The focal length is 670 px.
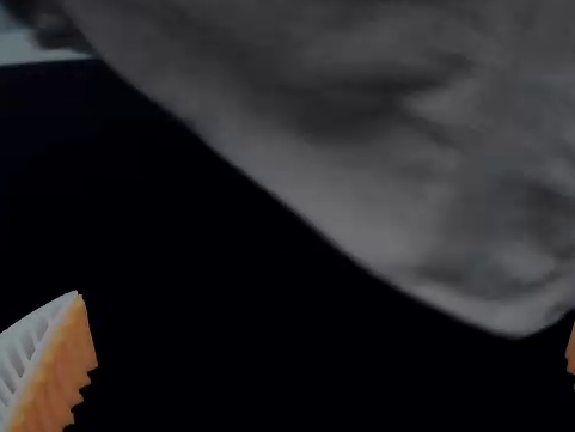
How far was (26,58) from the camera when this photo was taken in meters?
0.91

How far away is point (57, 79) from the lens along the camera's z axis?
2.580 feet

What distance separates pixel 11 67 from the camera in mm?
848

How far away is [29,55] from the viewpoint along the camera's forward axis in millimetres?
919
